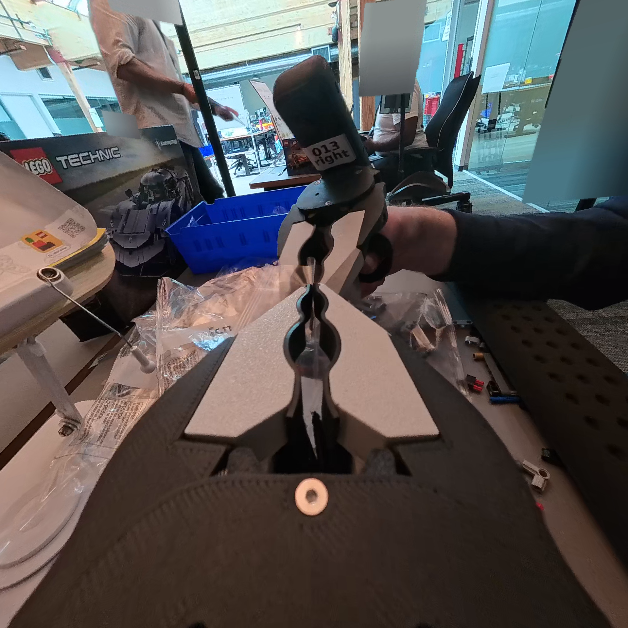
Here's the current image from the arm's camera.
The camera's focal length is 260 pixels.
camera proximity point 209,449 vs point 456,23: Point 209,449.
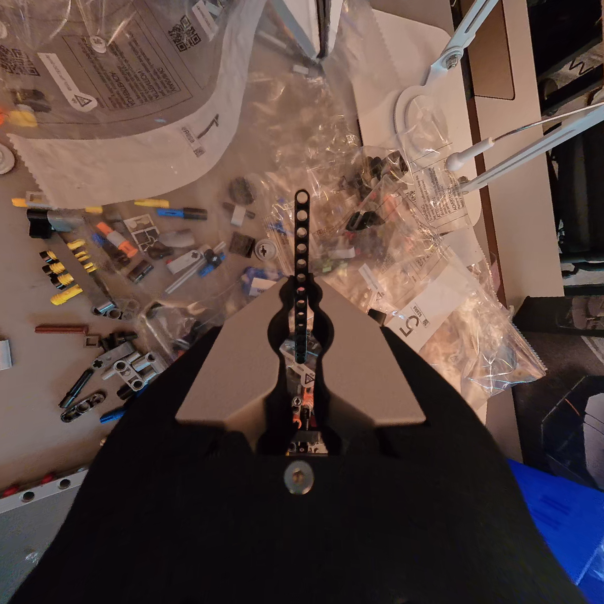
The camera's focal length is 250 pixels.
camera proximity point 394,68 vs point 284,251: Point 284,251.
